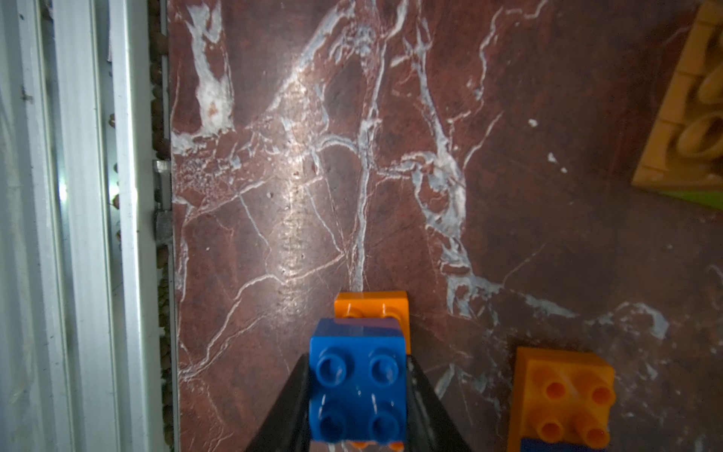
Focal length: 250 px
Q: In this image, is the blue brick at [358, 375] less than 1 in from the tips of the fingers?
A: yes
